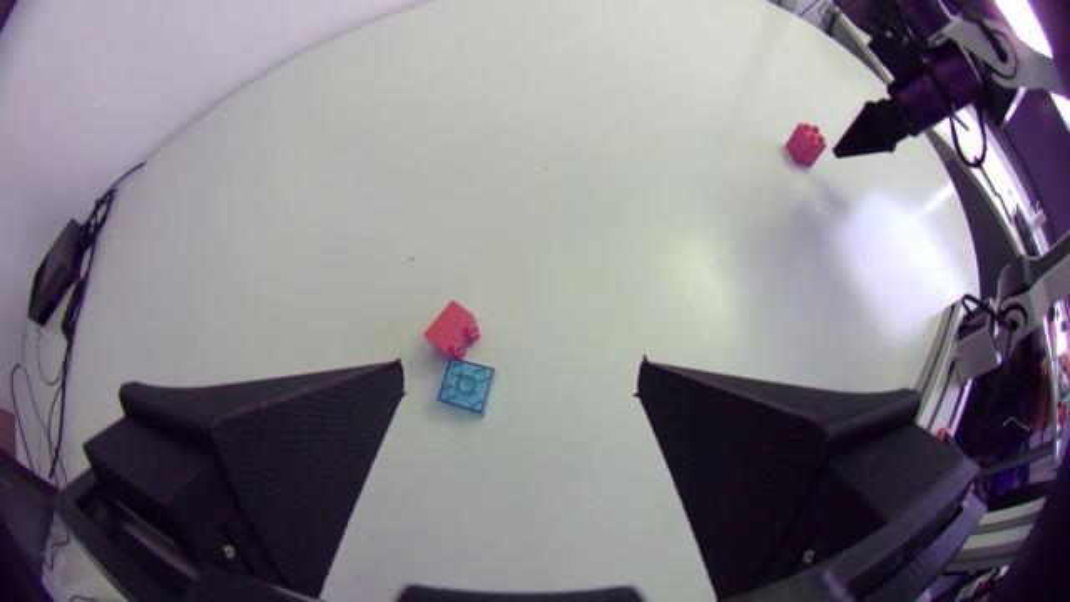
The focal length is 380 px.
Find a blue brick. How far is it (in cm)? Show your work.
Position in the image: (465, 388)
Opposite edges: (443, 379), (490, 392)
Span in pixels = sqrt((490 - 443)^2 + (392 - 379)^2) = 49 px
Actual span ≈ 3.2 cm
Depth = focal length * actual span / span in pixels = 380 * 3.2 / 49 = 24.8 cm
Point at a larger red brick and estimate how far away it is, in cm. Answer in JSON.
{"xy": [805, 142], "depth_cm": 32.3}
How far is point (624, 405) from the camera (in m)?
0.247
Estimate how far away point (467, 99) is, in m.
0.391
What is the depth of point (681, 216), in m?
0.314
